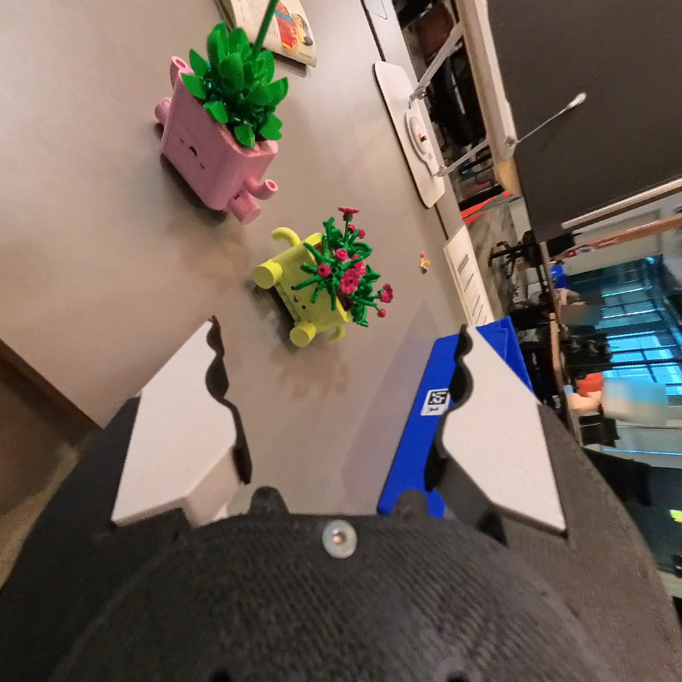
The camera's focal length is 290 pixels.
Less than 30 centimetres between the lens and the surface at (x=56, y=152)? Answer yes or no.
yes
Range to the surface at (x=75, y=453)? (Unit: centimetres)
Close to 12.7 centimetres.
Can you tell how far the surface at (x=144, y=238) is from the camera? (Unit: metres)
The depth is 0.154 metres.
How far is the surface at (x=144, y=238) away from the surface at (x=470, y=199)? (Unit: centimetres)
~212.2 centimetres
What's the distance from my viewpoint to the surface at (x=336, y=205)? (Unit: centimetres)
29.5 centimetres, roughly.
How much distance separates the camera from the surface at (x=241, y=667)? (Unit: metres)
The depth is 0.037 metres.
